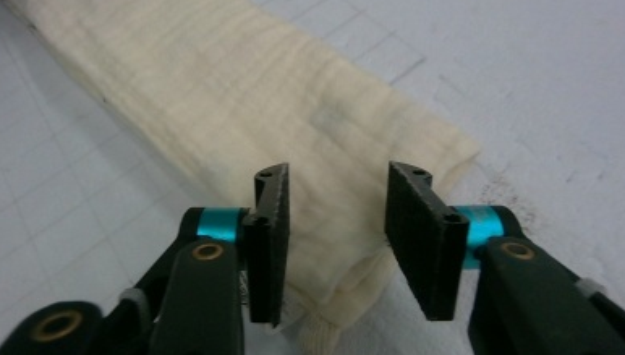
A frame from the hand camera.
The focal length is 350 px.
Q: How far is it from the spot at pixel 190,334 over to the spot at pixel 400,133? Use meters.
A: approx. 0.093 meters
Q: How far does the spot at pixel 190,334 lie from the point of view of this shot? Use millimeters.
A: approx. 47 millimeters
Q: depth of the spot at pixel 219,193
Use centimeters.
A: approx. 11.3 centimeters
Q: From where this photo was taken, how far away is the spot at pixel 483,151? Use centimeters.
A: approx. 12.8 centimeters
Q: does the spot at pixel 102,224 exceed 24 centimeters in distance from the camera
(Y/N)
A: N
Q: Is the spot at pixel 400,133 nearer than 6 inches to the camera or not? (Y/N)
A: Y
